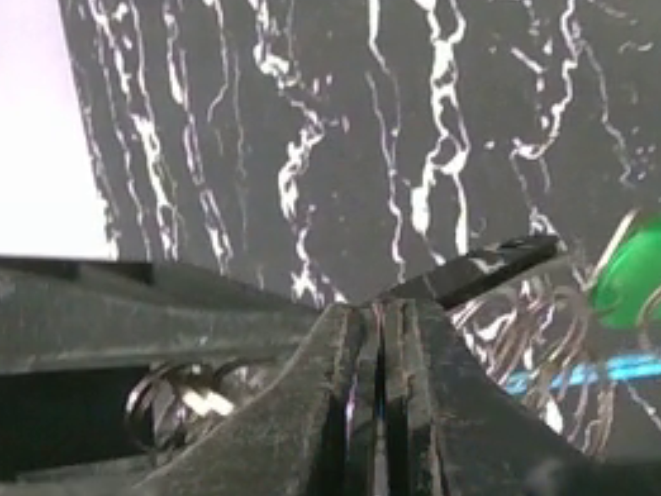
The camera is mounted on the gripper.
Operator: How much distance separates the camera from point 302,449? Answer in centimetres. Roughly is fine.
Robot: 9 centimetres
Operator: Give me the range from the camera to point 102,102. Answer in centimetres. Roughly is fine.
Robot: 70 centimetres
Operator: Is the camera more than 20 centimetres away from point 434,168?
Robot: Yes
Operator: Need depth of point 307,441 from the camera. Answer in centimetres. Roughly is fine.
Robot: 9 centimetres
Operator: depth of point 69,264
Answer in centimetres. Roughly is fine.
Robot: 23 centimetres
